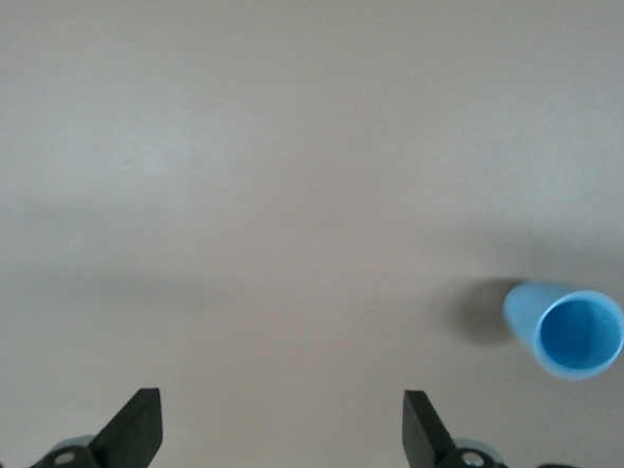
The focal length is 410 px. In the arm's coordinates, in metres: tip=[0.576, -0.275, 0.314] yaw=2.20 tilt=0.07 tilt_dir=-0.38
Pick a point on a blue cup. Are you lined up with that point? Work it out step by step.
Blue cup: at (570, 331)
Going straight down, the gripper lands at: (315, 278)
Offset right in the picture ≈ 0.263 m
Offset up in the picture ≈ -0.049 m
Picture right, in the arm's axes = (cos(yaw), sin(yaw)) = (cos(2.20), sin(2.20)) = (-0.589, 0.808)
Picture up, in the arm's axes = (-sin(yaw), cos(yaw)) = (-0.808, -0.589)
Move = offset right × picture right + offset up × picture up = 0.263 × (-0.589, 0.808) + (-0.049) × (-0.808, -0.589) = (-0.115, 0.241) m
Target = tip + move = (0.576, -0.275) + (-0.115, 0.241) = (0.461, -0.034) m
Length of the move = √((-0.115)² + 0.241²) = 0.267 m
Lined up (within 0.02 m)? 0.267 ≥ 0.02, so no
